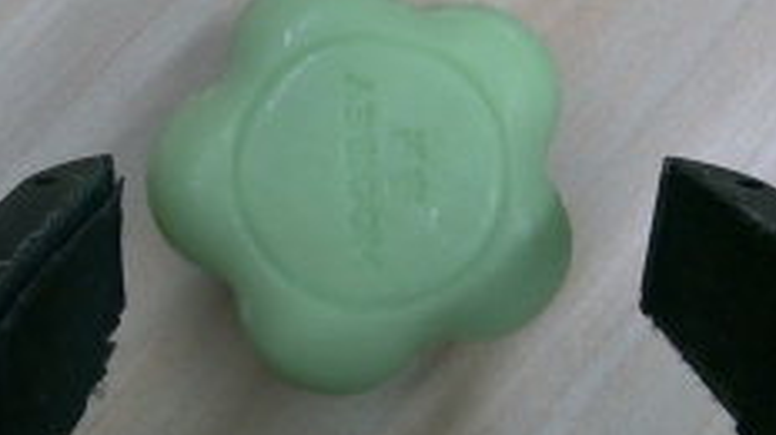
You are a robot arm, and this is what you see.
For my lab report, what is the width of the green soap? Report lengths in millimetres.
57 millimeters
Find the distance between the green soap and the camera. Report lengths in millimetres.
100 millimeters
